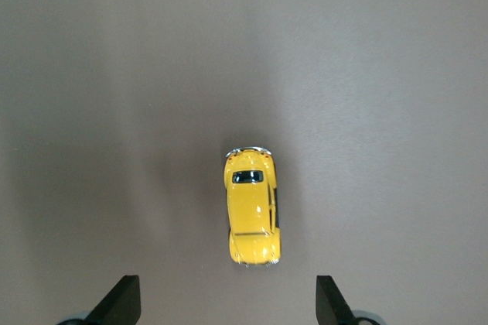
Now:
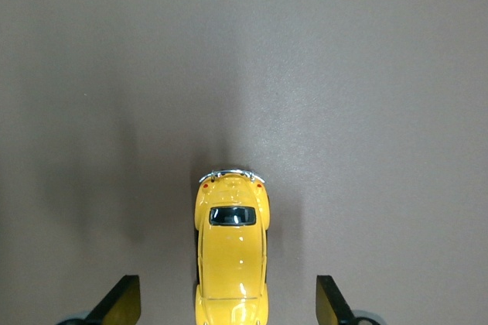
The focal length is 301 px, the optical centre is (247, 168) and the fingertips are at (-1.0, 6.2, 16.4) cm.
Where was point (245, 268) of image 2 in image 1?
[258, 212]
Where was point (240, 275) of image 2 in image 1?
[255, 217]
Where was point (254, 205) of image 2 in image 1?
[262, 169]
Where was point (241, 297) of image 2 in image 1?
[257, 232]
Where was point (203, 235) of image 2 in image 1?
[229, 192]
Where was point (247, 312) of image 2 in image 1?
[263, 245]
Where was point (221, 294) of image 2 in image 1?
[243, 230]
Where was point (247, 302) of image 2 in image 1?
[262, 237]
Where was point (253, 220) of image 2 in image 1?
[261, 179]
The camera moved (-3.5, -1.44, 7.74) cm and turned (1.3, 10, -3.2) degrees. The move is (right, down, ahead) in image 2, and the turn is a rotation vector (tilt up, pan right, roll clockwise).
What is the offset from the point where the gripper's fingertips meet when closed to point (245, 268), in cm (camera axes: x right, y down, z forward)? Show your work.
Same point in image 1: (258, 212)
Lens distortion: small
Corrected for the turn = (258, 212) rotated by (-1.3, -10, 3.2) degrees = (202, 219)
Disparity in y = 219 - 268 = -49 px
Pixels from centre = 219 - 168 = 51 px
Depth = (focal length * move down - pixels from centre * move ahead) / disparity = (301 * (-1.44) - 51 * 7.74) / (-49) = (-433.44 - 394.74) / (-49) = -828.18 / (-49) = 16.9 cm
Right of the camera = (x - centre x) * depth / focal length = (245 - 247) * 16.9 / 301 = -0.1 cm
Down from the camera = (y - centre y) * depth / focal length = (268 - 168) * 16.9 / 301 = 5.6 cm
From the fingertips = (right, down, depth) - fingertips = (-0.1, 5.6, 16.9) - (-1.0, 6.2, 16.4) = (0.9, -0.6, 0.5) cm
Between the fingers? maybe
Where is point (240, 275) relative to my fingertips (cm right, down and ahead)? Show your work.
Same point in image 1: (255, 217)
Lens distortion: small
Corrected for the turn = (255, 217) rotated by (-1.3, -10, 3.2) degrees = (199, 224)
Disparity in y = 224 - 275 = -51 px
Pixels from centre = 224 - 168 = 56 px
Depth = (focal length * move down - pixels from centre * move ahead) / disparity = (301 * (-1.44) - 56 * 7.74) / (-51) = (-433.44 - 433.44) / (-51) = -866.88 / (-51) = 17.0 cm
Right of the camera = (x - centre x) * depth / focal length = (240 - 247) * 17.0 / 301 = -0.4 cm
Down from the camera = (y - centre y) * depth / focal length = (275 - 168) * 17.0 / 301 = 6.0 cm
From the fingertips = (right, down, depth) - fingertips = (-0.4, 6.0, 17.0) - (-1.0, 6.2, 16.4) = (0.6, -0.2, 0.6) cm
Between the fingers? maybe
